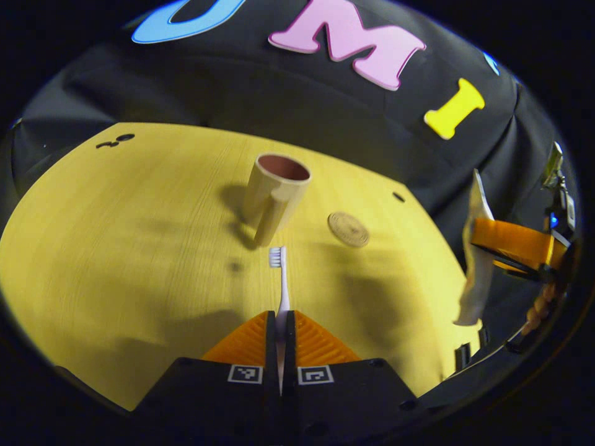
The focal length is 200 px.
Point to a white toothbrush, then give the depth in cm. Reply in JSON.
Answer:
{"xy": [277, 263], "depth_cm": 15.8}

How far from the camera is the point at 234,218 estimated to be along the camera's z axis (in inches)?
10.73

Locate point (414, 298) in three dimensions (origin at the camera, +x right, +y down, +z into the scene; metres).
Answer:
(0.212, 0.149, 0.285)

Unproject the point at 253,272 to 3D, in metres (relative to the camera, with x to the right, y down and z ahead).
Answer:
(-0.051, 0.067, 0.222)

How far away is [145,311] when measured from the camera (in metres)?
0.136

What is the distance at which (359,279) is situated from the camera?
0.905 ft

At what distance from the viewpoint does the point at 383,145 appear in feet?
1.746

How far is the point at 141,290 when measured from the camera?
0.148m

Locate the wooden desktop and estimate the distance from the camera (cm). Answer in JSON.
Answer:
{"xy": [123, 248], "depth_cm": 16.8}

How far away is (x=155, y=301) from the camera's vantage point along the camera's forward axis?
14.9cm

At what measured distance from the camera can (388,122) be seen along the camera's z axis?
45.2cm

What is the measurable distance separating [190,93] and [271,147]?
0.288 metres

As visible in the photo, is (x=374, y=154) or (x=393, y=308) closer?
(x=393, y=308)

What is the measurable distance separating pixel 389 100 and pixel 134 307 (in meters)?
0.684

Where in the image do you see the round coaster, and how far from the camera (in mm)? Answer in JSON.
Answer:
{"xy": [348, 229], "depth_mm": 350}

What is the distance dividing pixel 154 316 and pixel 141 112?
612 mm

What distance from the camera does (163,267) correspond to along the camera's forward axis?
0.587ft

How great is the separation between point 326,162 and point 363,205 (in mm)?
200

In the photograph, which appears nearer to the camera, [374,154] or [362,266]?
[362,266]

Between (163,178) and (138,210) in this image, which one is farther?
(163,178)

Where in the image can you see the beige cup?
[274,189]

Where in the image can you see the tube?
(476, 266)
